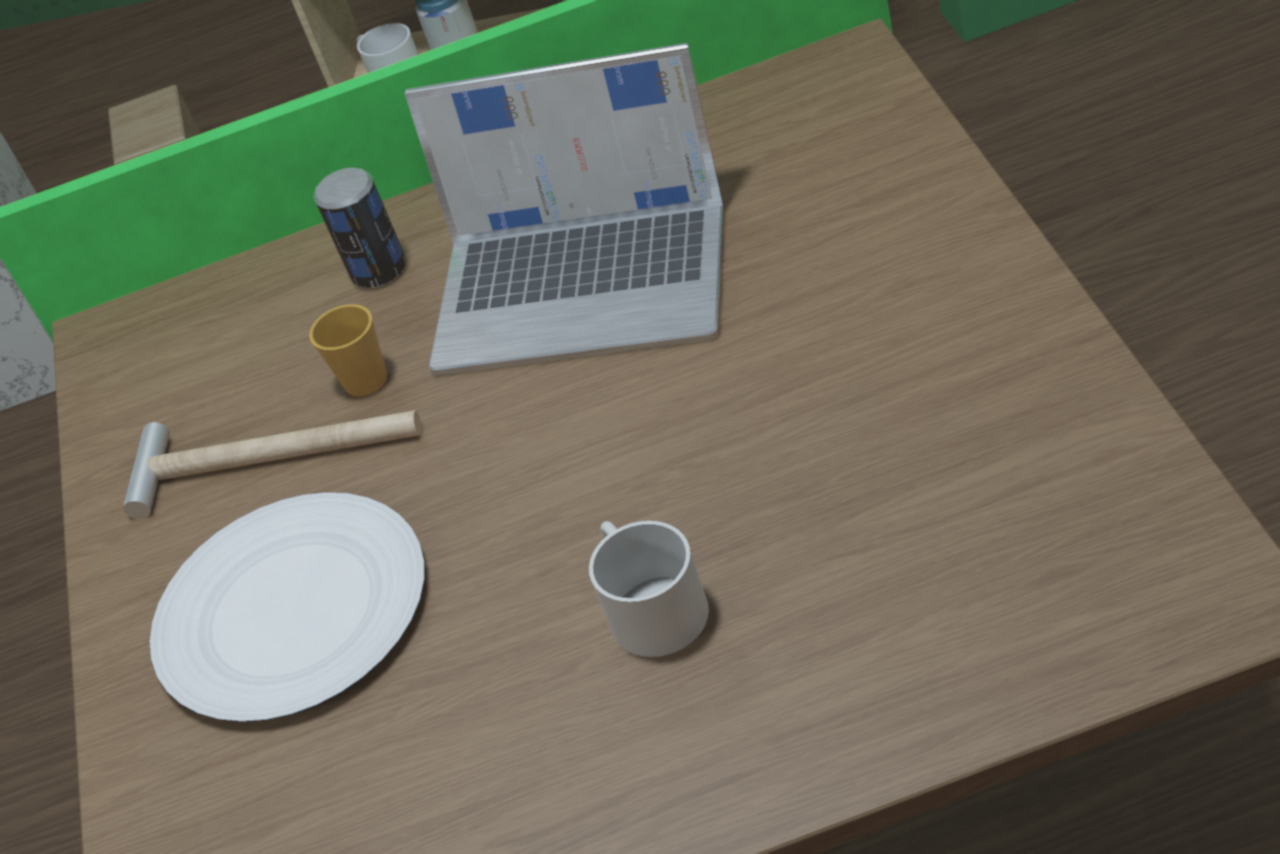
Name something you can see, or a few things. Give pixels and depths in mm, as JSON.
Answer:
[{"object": "can", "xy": [360, 228], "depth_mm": 1956}, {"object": "laptop", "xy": [573, 210], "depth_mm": 1981}]

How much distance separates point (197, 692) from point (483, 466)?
0.34 meters

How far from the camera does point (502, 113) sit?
1.92m

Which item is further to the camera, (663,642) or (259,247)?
(259,247)

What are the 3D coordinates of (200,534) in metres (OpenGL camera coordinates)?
(-0.432, -0.106, -1.810)

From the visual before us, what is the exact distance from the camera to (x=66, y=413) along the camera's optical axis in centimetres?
199.2

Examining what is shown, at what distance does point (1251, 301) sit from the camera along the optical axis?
9.622 feet

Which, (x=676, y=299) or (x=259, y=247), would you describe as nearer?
(x=676, y=299)

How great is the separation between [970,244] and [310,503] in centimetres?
70.1

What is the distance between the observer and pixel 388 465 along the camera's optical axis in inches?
71.49

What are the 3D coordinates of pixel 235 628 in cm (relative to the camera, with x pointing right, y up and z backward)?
(-37.5, -18.7, -170.5)

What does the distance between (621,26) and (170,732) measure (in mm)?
927

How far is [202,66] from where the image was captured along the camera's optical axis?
4.21m

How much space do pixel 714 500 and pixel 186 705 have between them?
50.7 centimetres

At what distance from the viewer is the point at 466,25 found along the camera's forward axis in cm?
288.5

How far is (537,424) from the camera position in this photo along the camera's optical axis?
180.7 centimetres

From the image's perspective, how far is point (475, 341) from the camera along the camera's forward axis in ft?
6.22

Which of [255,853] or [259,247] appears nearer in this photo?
[255,853]
